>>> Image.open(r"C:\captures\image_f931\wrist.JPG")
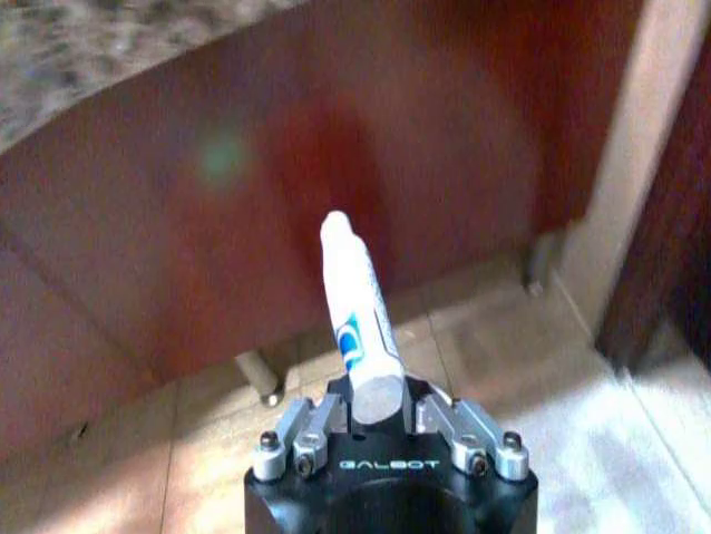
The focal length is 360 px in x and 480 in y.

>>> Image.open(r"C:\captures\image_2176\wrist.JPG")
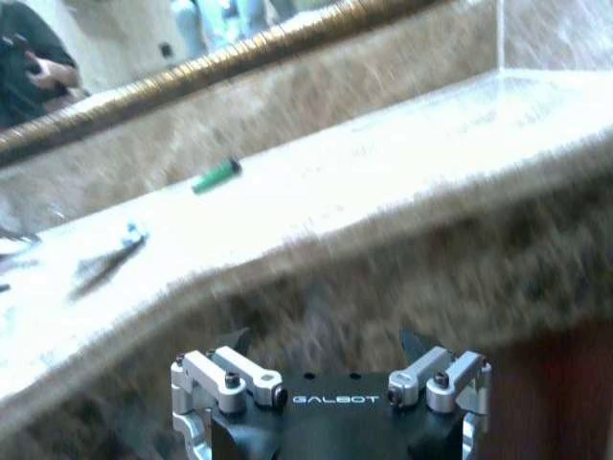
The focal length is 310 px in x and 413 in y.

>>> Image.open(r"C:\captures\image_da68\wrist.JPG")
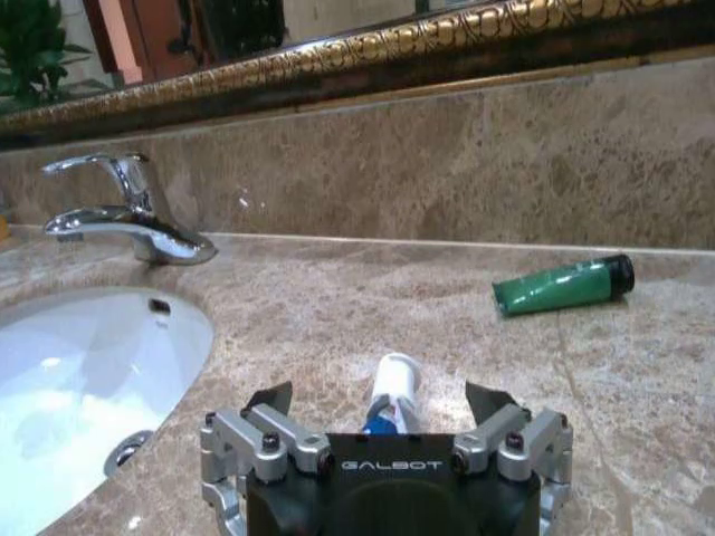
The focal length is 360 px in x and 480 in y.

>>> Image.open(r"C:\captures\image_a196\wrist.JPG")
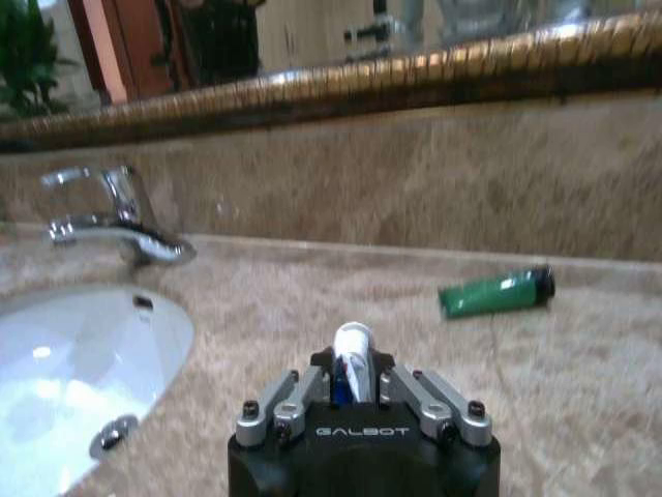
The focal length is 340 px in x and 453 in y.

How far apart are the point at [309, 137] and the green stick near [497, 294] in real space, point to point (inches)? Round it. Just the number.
11
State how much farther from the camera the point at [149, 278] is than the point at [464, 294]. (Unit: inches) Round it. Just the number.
7
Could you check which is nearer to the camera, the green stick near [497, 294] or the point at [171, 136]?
green stick near [497, 294]
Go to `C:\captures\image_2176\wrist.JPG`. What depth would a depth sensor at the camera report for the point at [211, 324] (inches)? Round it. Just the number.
15
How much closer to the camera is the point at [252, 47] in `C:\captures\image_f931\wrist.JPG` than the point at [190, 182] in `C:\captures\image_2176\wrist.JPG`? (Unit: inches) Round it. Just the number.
11
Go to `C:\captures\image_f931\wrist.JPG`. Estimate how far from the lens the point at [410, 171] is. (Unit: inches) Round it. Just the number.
20
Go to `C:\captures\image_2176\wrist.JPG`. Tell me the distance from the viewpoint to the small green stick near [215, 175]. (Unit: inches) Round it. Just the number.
25
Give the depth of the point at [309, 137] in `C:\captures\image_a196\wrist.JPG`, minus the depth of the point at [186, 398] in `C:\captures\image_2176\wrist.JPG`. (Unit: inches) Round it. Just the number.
12
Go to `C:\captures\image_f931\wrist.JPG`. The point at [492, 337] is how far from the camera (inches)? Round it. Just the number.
30
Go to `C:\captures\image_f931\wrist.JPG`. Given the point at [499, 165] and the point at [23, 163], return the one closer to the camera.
point at [23, 163]
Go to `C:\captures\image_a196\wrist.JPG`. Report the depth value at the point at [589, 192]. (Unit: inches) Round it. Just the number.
14
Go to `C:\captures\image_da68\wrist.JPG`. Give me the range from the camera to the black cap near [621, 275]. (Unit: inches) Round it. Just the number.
11
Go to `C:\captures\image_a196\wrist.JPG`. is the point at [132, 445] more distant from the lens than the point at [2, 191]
no
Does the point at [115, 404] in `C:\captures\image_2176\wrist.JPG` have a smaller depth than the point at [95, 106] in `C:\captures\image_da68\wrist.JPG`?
yes
